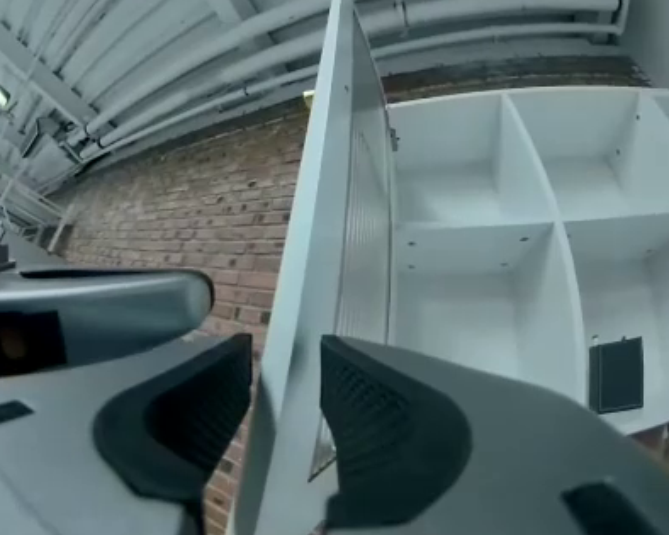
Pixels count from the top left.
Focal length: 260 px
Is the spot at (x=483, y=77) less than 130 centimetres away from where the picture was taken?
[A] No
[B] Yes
B

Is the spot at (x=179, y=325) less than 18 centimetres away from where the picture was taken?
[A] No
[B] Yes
B

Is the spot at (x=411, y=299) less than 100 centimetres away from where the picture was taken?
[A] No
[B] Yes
B

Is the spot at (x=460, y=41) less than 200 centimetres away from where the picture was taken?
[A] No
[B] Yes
B

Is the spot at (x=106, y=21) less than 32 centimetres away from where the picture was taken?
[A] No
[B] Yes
A

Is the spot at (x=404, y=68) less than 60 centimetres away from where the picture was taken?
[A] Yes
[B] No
B

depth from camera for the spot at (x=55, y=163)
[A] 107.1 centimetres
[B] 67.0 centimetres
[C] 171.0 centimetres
C

